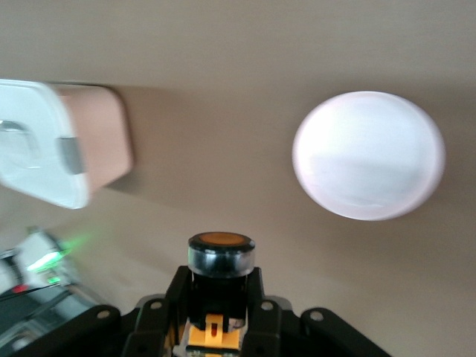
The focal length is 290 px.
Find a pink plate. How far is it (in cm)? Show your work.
Location: (370, 154)
Edge pixels: (368, 91), (368, 220)
Apparent size = 220 - 91 = 129 px
Real size ~ 18.6 cm
Distance = focal length * real size / apparent size = 290 * 18.6 / 129 = 41.8 cm
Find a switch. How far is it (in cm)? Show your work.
Location: (221, 256)
Edge pixels: (187, 255), (254, 255)
Apparent size = 254 - 187 = 67 px
Real size ~ 3.3 cm
Distance = focal length * real size / apparent size = 290 * 3.3 / 67 = 14.3 cm
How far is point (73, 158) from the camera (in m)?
0.461
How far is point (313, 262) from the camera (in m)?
0.520
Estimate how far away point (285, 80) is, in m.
0.419
